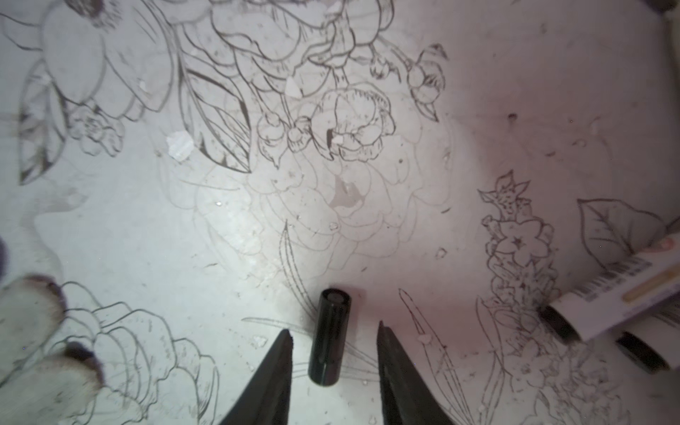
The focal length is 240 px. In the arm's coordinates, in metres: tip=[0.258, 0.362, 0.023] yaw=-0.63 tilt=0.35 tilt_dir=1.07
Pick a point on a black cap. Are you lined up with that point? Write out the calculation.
Black cap: at (328, 336)
Going straight down, the gripper lands at: (335, 340)
Error right in the image ≈ -0.003 m
Error up in the image ≈ 0.002 m
Image right, in the arm's axes = (cos(yaw), sin(yaw)) = (cos(-0.63), sin(-0.63)) = (0.808, -0.589)
Image up, in the arm's axes = (-sin(yaw), cos(yaw)) = (0.589, 0.808)
Move = error right × image right + error up × image up = -0.003 × (0.808, -0.589) + 0.002 × (0.589, 0.808) = (-0.001, 0.003) m
New position = tip + move = (0.258, 0.362) + (-0.001, 0.003) = (0.257, 0.365) m
Distance to move = √((-0.001)² + 0.003²) = 0.003 m
Lined up (within 0.02 m)? 0.003 < 0.02, so yes
